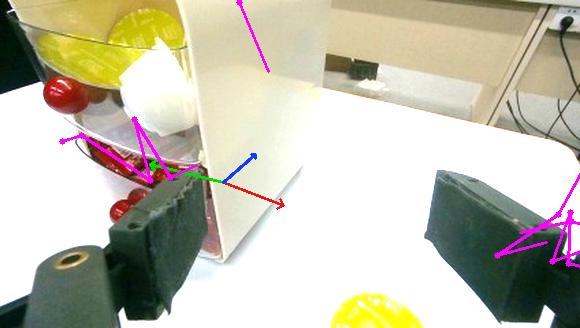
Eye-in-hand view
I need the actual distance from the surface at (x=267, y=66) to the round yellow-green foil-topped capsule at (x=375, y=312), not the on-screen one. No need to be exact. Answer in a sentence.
The distance is about 6 inches.
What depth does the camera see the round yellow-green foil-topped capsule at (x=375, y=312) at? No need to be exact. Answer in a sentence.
It's roughly 6 inches from the lens.
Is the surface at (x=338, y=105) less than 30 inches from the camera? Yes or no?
yes
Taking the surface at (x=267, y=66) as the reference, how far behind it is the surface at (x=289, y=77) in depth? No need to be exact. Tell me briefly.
by 1 inch
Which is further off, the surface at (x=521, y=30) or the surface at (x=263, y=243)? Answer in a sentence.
It's the surface at (x=521, y=30).
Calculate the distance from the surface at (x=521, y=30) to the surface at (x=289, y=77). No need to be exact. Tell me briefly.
61 inches or so.
